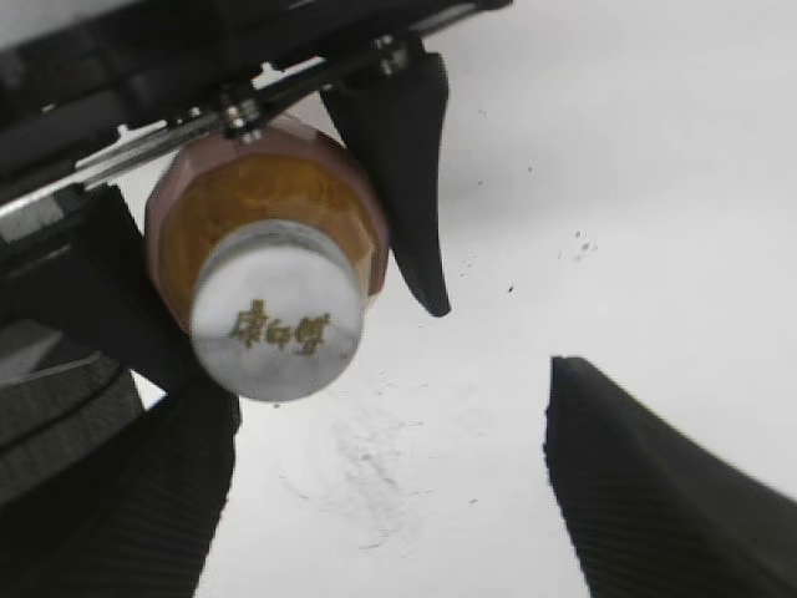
For someone facing the lens head-on, which arm, left or right, would have to reach across their body to touch the bottle at 267,229? Left
From the viewpoint of someone looking back toward the camera, is the white cap at 278,310 on their right or left? Right
